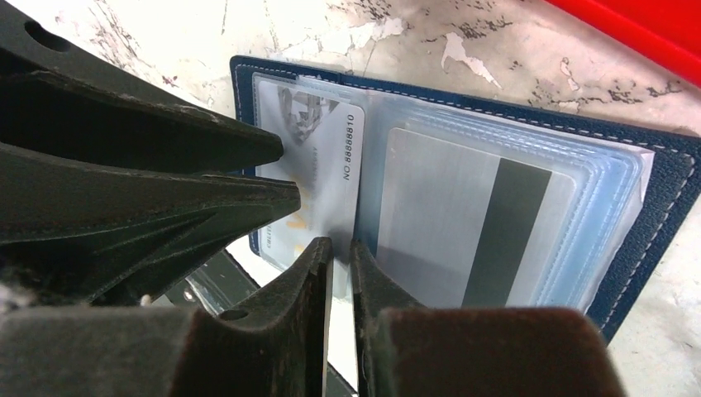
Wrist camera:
Q: What is the separation between the fingertips and the silvery-grey credit card @ column 317, row 123 in mm? Answer in JSON.
A: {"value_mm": 50}
Q: What distance lies between the card holder @ column 673, row 184 and the tips of the gripper in mm? Answer in JSON.
A: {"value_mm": 107}
